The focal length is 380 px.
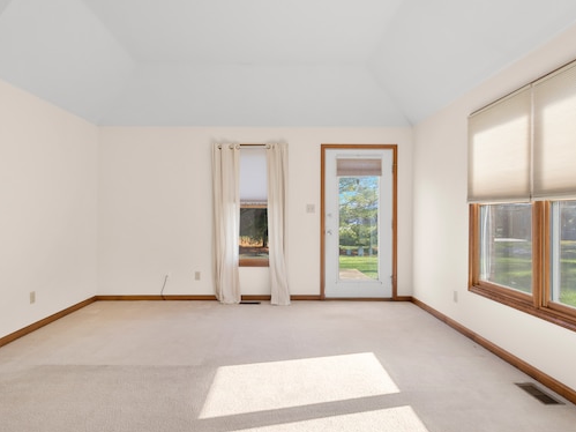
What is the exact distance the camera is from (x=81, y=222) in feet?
16.2

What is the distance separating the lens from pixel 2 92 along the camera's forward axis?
3438 millimetres

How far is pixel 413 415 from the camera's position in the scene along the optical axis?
7.60 feet

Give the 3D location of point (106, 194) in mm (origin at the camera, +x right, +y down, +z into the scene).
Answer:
(-2600, -304, 5361)

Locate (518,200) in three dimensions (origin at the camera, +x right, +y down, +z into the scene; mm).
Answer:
(1833, -121, 3138)

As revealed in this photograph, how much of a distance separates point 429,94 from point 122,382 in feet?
14.0

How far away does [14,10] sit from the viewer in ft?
9.67

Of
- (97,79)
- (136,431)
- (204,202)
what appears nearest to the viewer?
(136,431)

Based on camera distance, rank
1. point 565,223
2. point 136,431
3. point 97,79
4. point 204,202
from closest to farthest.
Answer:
1. point 136,431
2. point 565,223
3. point 97,79
4. point 204,202

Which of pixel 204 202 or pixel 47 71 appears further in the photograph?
pixel 204 202

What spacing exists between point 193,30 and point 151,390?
11.1 ft

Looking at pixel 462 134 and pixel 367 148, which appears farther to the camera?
pixel 367 148

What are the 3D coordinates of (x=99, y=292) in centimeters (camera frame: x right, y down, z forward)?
(-270, 110, 533)

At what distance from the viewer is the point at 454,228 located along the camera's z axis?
4290mm

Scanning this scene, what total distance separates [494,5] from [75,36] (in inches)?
144

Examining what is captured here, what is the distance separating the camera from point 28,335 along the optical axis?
372cm

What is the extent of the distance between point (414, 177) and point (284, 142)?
1.90 metres

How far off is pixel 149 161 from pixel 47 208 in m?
1.56

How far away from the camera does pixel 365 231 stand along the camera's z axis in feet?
18.3

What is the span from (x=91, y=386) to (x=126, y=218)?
312cm

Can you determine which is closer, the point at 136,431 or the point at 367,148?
the point at 136,431

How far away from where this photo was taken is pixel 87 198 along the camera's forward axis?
5.07 metres

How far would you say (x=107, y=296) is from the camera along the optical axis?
17.5 ft
